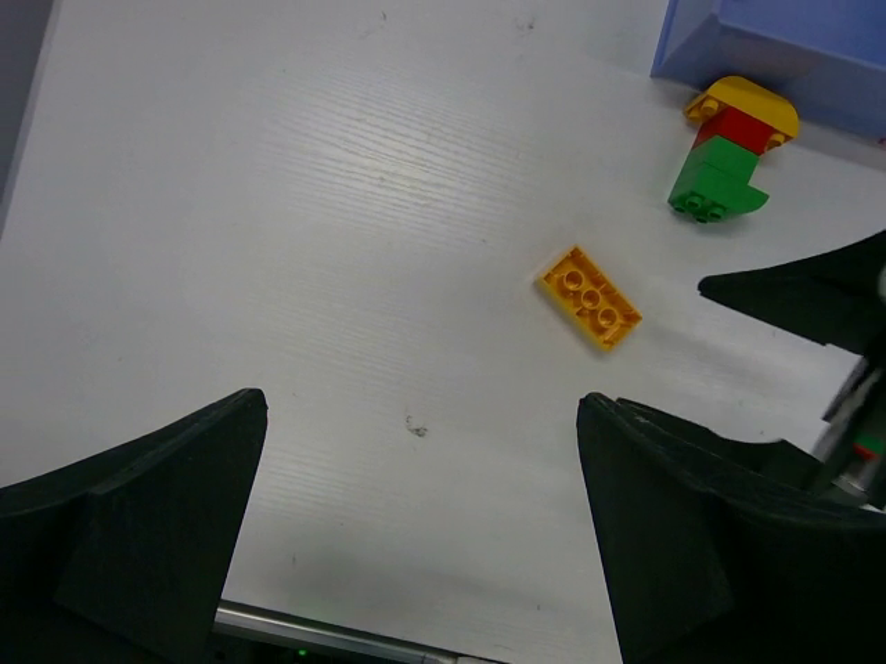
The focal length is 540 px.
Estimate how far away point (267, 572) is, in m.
0.347
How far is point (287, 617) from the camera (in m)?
0.349
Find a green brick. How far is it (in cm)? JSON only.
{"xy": [706, 192], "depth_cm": 32.6}
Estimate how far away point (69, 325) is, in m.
0.336
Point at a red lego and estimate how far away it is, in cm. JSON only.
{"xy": [730, 123], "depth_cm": 32.7}
